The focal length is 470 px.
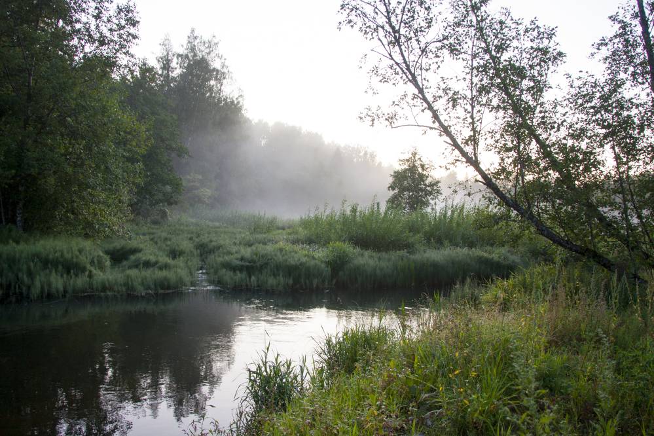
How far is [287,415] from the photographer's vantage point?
408 centimetres

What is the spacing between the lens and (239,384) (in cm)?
600

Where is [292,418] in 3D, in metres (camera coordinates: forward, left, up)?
(3.97, 0.29, -1.70)

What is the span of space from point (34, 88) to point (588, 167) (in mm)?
13807

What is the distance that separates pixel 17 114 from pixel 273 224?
14730 millimetres

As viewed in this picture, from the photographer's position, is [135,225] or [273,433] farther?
[135,225]

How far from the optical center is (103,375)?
20.5 feet

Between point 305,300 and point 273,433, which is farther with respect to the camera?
point 305,300

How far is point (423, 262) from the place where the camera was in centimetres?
1459

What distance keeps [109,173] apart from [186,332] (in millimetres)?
8098

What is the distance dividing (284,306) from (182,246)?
23.2 feet

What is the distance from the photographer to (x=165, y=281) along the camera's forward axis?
12117 mm

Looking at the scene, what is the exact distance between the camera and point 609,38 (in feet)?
24.9

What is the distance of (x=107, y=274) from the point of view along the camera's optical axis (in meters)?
11.9

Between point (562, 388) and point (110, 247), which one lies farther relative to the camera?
point (110, 247)

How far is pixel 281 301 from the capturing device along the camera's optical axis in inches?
454

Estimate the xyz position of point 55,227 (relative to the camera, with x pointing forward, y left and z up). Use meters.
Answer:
(13.92, 8.08, -0.28)

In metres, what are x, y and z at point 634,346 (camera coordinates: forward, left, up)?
(5.03, -3.31, -1.38)

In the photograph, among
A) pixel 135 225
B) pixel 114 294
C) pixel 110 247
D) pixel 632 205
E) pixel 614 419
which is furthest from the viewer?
pixel 135 225

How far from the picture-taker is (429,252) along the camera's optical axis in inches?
615

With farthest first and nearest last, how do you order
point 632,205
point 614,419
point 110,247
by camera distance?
point 110,247, point 632,205, point 614,419

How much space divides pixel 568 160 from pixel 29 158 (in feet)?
40.0

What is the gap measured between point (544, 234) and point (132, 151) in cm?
1883
